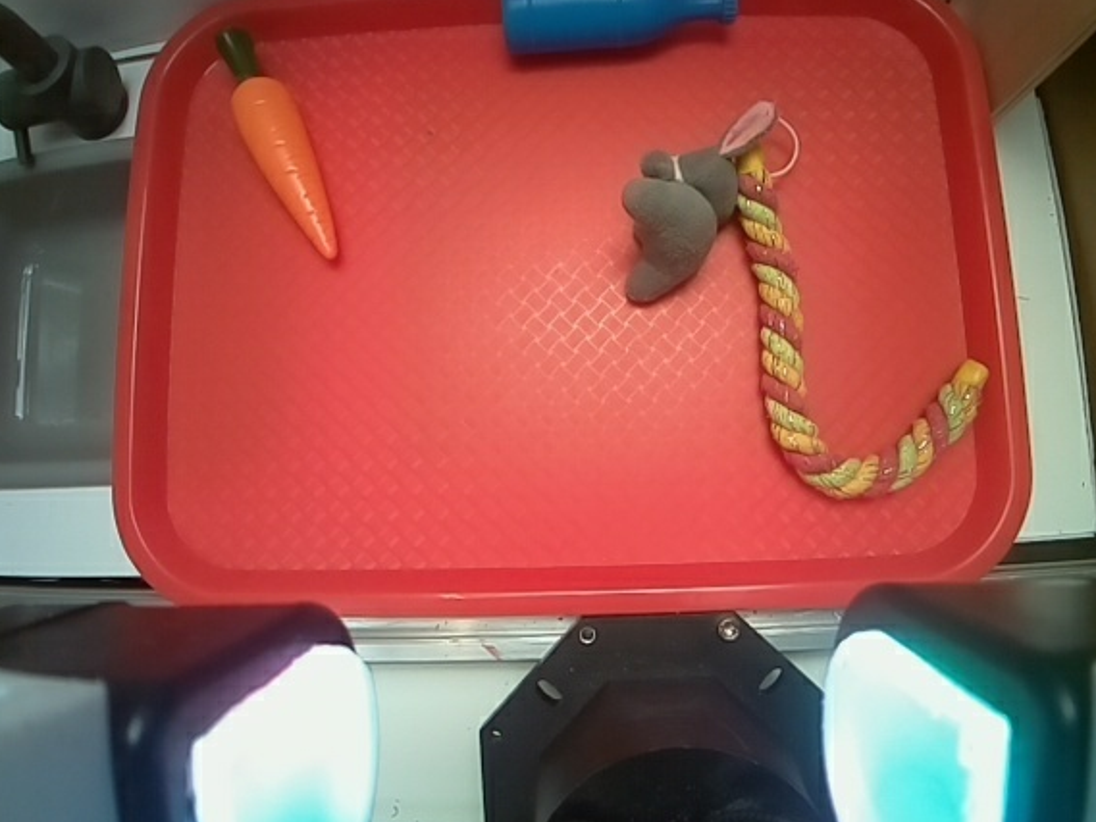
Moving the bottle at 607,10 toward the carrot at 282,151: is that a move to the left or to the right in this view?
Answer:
Left.
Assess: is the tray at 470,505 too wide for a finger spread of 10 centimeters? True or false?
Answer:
True.
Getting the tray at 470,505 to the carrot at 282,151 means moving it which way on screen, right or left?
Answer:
Left.
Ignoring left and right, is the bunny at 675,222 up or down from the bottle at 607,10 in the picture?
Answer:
Down.
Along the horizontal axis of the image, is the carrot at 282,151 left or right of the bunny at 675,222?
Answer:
Left.
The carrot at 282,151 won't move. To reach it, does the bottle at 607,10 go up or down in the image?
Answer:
Down.
